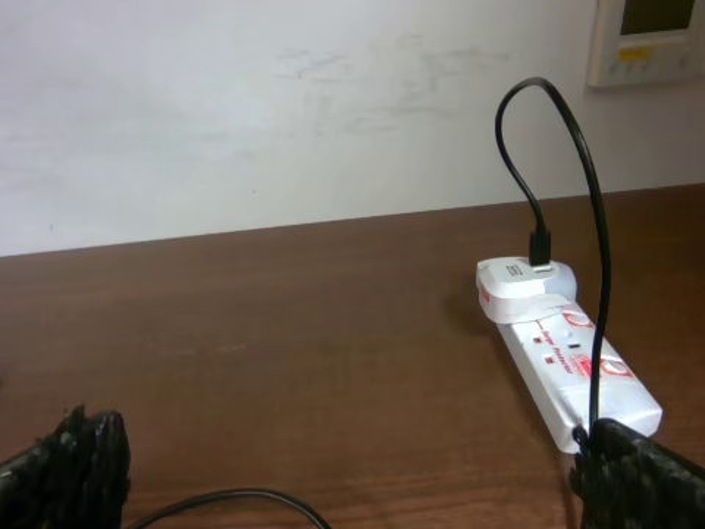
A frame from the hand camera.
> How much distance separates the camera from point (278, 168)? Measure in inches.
The range from the camera to point (278, 168) is 23.5 inches.
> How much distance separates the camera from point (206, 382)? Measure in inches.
The range from the camera to point (206, 382) is 14.7 inches.
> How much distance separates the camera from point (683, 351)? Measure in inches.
The range from the camera to point (683, 351) is 14.0 inches.
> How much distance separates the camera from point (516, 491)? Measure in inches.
The range from the camera to point (516, 491) is 10.6 inches.
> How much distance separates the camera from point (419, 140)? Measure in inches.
The range from the camera to point (419, 140) is 23.3 inches.
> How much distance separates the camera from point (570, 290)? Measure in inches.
The range from the camera to point (570, 290) is 14.2 inches.
